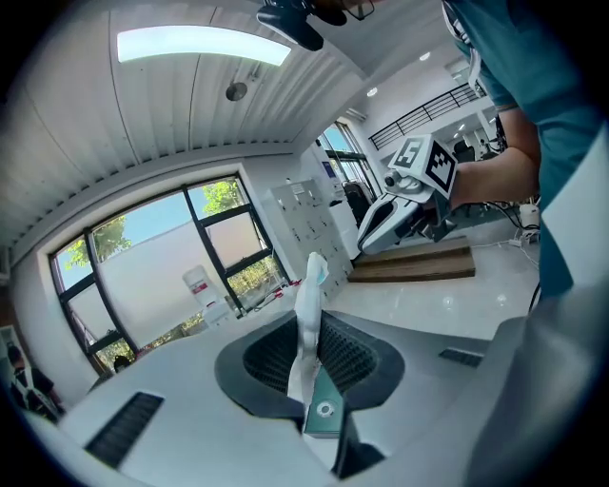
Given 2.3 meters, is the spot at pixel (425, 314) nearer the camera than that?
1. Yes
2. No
1
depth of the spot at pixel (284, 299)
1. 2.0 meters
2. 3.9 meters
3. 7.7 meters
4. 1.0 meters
1
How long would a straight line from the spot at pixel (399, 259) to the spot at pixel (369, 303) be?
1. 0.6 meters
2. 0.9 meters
2
